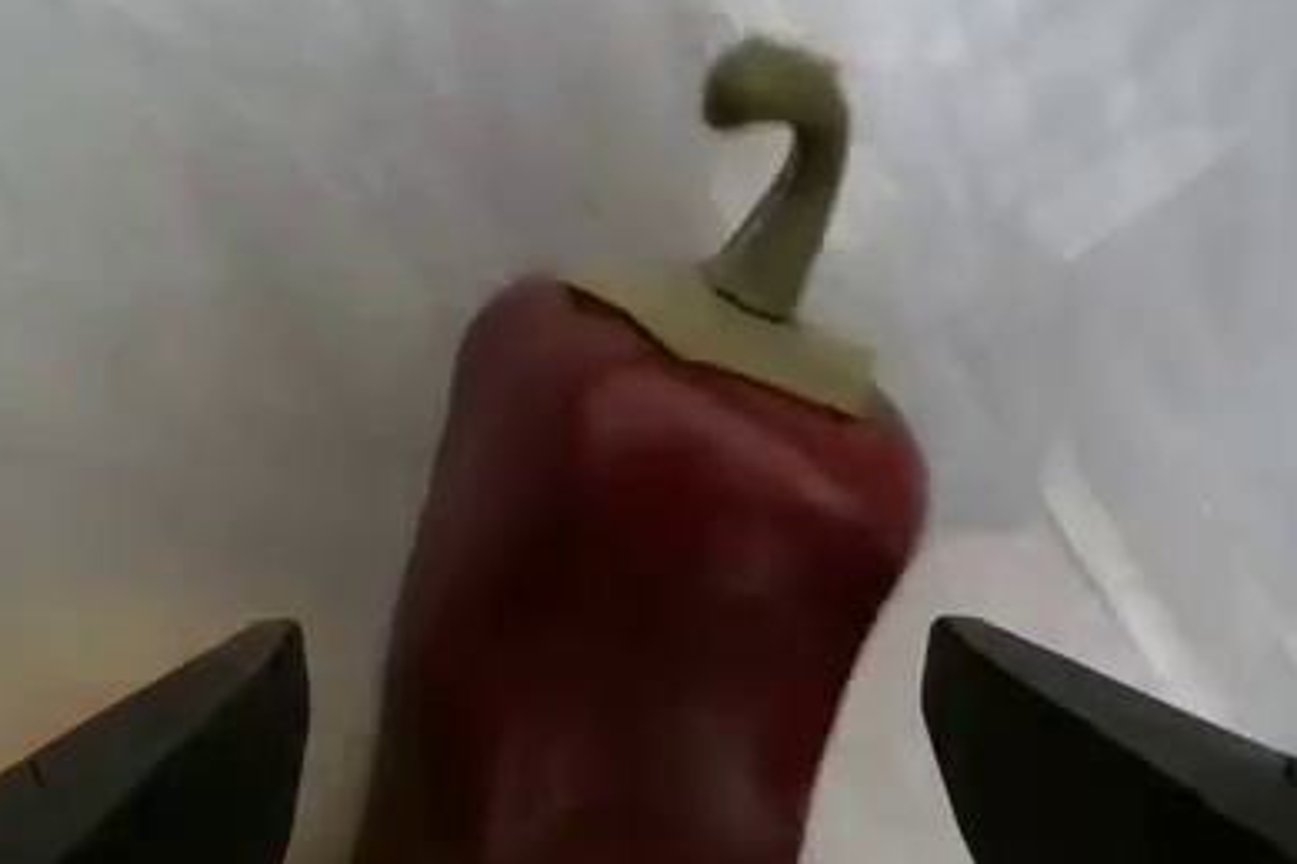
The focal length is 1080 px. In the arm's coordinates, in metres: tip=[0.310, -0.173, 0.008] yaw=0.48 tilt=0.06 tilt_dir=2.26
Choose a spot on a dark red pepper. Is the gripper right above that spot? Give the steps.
Dark red pepper: pixel (655, 648)
Going straight down, the gripper lands at: (619, 672)
Error right in the picture ~ 0.001 m
Error up in the picture ~ 0.014 m
Picture right, in the arm's axes = (cos(yaw), sin(yaw)) = (cos(0.48), sin(0.48)) = (0.887, 0.462)
Picture up, in the arm's axes = (-sin(yaw), cos(yaw)) = (-0.462, 0.887)
Move = error right * picture right + error up * picture up = 0.001 * (0.887, 0.462) + 0.014 * (-0.462, 0.887) = (-0.006, 0.013) m
Goal = tip + move = (0.310, -0.173) + (-0.006, 0.013) = (0.304, -0.160) m
Distance to move = sqrt((-0.006)**2 + 0.013**2) = 0.014 m
Lined up (within 0.02 m)? 0.014 < 0.02, so yes
